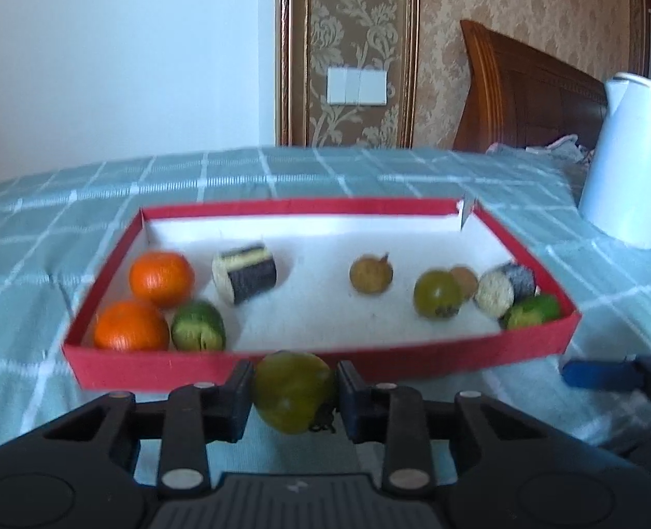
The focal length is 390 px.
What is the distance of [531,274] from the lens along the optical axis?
0.831 feet

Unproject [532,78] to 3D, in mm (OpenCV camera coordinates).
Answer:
(758, -671, 1136)

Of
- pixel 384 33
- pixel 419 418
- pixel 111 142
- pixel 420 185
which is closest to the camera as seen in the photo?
pixel 419 418

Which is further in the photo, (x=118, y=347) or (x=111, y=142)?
(x=111, y=142)

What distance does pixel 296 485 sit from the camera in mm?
58

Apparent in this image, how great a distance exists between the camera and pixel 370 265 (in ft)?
0.877

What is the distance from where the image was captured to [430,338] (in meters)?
0.242

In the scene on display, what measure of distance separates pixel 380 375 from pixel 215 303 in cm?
12.3

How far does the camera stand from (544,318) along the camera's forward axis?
0.711 feet

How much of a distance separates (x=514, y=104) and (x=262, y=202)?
1.130 metres

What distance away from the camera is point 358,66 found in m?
0.849

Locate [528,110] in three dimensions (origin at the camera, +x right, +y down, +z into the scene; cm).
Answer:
(72.6, -54.2, 115.2)

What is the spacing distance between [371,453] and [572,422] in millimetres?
124

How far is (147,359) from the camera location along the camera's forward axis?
0.549 ft

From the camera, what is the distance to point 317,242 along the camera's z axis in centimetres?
33.7

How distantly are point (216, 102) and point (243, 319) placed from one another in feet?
2.387

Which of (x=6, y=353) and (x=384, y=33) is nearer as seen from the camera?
(x=6, y=353)

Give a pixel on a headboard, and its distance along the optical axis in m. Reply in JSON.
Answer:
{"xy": [529, 97], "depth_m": 1.141}
